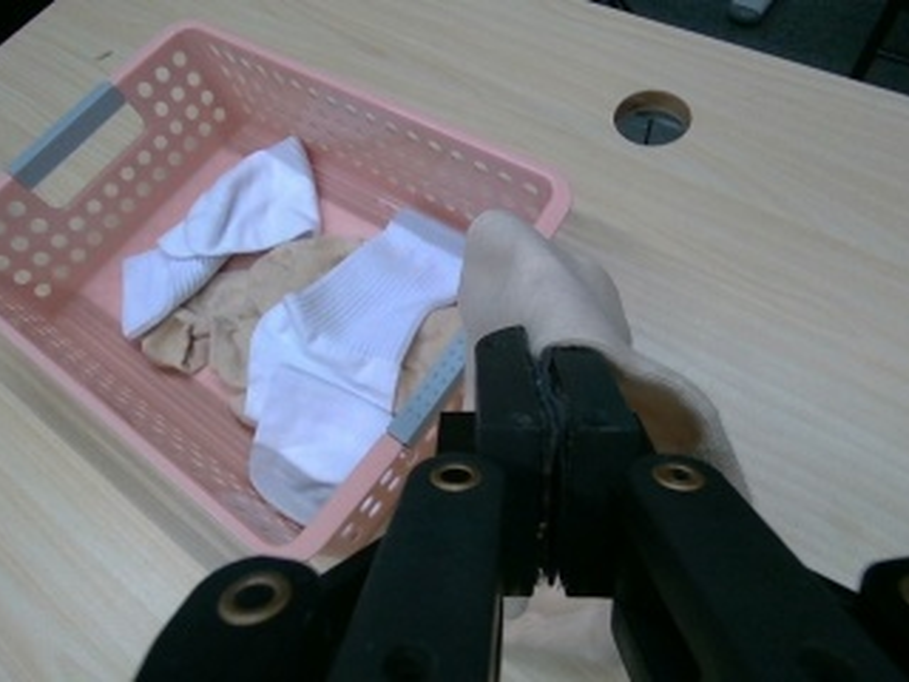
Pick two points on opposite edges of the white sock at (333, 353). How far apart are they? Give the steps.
Actual size ≈ 8.6 cm
Edge pixels: (262, 316), (396, 386)
Size in pixels = √((396 − 262)² + (386 − 316)²) = 151 px
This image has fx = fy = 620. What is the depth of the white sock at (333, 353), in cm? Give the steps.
Depth = focal length × actual size ÷ size in pixels = 620 × 8.6 ÷ 151 = 35.3 cm
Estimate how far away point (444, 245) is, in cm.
37.3
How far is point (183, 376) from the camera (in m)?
0.37
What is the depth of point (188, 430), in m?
0.35
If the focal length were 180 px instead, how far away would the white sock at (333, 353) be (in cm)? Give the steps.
Depth = focal length × actual size ÷ size in pixels = 180 × 8.6 ÷ 151 = 10.3 cm
